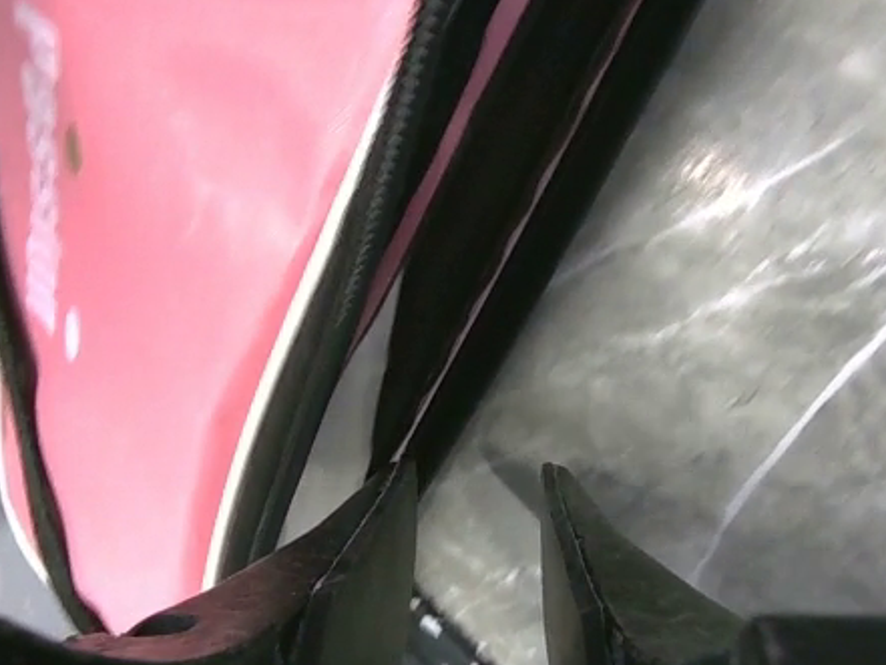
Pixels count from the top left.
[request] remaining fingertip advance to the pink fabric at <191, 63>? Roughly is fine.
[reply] 25 millimeters.
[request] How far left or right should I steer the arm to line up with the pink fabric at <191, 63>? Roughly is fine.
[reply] 39 millimeters to the left.
